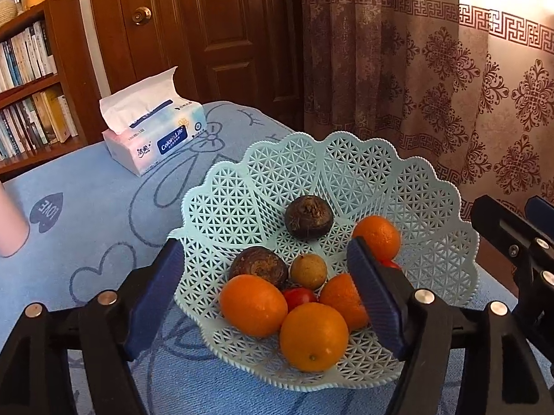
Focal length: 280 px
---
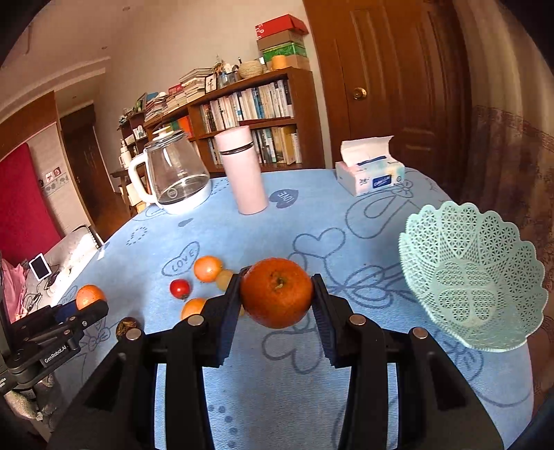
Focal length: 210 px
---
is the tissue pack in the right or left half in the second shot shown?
Right
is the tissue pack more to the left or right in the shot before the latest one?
Left
